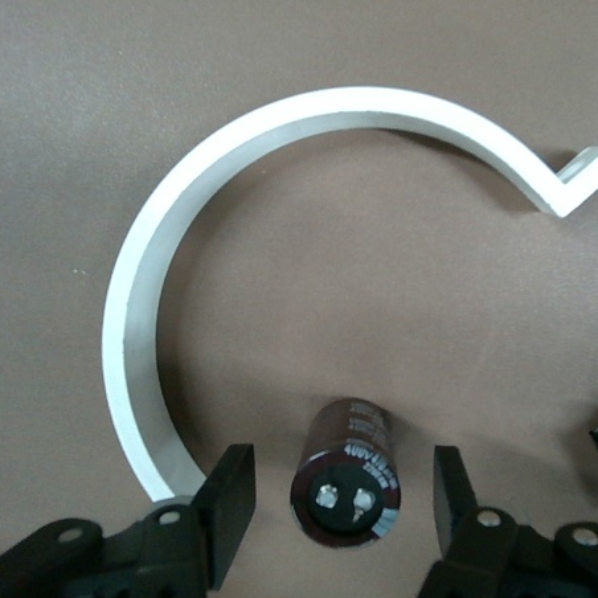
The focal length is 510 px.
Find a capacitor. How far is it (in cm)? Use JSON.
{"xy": [347, 492], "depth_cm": 13.8}
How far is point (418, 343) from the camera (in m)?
0.180
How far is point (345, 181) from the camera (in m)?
0.173
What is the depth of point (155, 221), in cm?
15.1
